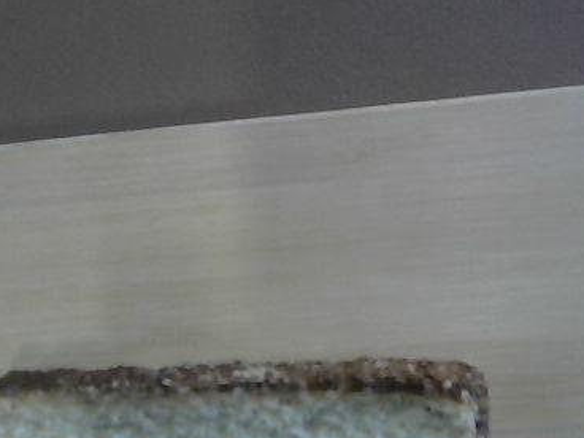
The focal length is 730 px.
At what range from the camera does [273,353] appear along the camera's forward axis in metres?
0.170

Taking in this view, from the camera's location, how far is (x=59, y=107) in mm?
198

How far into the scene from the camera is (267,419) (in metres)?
0.165

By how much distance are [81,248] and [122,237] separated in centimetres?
1.0

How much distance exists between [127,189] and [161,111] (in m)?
0.024

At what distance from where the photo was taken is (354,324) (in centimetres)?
16.6

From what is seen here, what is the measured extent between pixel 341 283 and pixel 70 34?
0.321ft

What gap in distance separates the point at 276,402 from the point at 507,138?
7.8 centimetres

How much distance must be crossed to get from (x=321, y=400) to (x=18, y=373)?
7.2 cm

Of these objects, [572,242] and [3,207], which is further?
[3,207]

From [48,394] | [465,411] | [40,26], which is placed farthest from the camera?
[40,26]

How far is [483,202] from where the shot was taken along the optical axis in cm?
16.0

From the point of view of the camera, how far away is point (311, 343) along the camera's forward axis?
168 millimetres

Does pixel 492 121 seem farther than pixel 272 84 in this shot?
No

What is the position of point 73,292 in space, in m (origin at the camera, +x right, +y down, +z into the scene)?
(-0.051, 0.017, 0.182)

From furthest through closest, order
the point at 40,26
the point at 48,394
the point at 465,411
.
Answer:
the point at 40,26 > the point at 48,394 > the point at 465,411

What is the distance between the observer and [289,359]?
0.556 feet

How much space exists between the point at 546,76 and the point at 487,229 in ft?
0.134

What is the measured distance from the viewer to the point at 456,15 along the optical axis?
0.174 m

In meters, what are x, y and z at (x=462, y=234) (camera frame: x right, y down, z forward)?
(0.038, 0.003, 0.161)

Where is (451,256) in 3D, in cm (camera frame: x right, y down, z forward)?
(3.6, 0.8, 16.2)

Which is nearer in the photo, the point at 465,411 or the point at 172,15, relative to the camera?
the point at 465,411

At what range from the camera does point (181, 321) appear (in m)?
0.175
